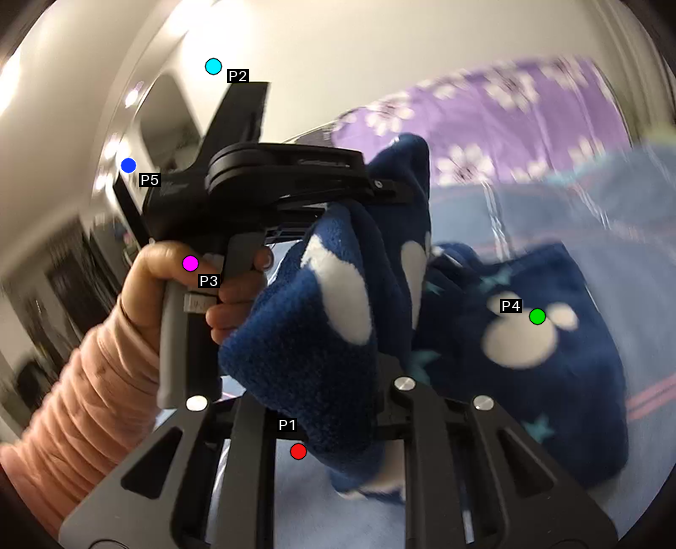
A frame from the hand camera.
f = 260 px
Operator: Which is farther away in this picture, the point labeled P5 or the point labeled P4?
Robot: the point labeled P5
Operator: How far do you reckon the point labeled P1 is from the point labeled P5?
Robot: roughly 4.073 meters
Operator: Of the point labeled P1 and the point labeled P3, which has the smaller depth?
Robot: the point labeled P3
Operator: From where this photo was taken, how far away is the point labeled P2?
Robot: roughly 1.348 meters
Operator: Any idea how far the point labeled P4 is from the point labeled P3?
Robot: roughly 0.261 meters
